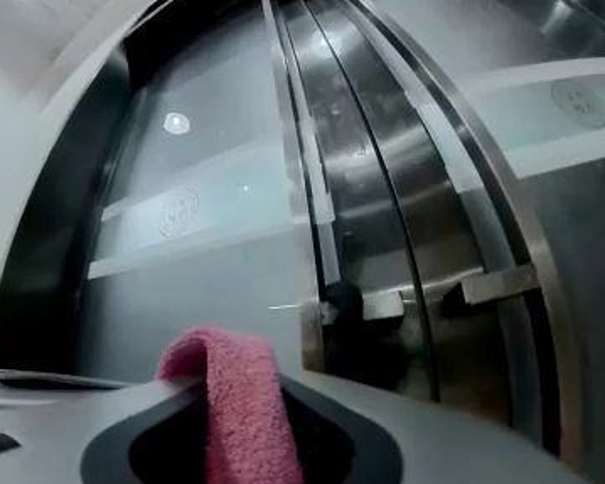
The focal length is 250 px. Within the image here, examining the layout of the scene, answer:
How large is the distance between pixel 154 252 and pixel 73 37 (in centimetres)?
498.3

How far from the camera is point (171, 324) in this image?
1.369ft

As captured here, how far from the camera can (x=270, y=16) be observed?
1.851ft

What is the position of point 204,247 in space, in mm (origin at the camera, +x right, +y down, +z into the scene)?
(-186, 10, 461)

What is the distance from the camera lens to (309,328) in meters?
0.245

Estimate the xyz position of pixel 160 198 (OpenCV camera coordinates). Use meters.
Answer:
(-0.354, -0.112, 0.569)

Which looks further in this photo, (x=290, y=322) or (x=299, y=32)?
(x=299, y=32)

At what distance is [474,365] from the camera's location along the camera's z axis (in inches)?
10.23

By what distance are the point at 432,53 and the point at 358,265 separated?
519mm

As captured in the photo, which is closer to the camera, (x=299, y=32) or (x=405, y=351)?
(x=405, y=351)

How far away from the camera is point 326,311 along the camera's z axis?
0.808 feet

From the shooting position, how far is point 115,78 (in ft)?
2.827

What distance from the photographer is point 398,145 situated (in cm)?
39.8

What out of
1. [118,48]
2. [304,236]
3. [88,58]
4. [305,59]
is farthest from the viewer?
[88,58]

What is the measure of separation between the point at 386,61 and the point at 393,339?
1.754ft

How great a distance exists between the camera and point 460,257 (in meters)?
0.311

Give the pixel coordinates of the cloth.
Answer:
(236, 464)

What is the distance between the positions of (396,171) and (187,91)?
2.515ft
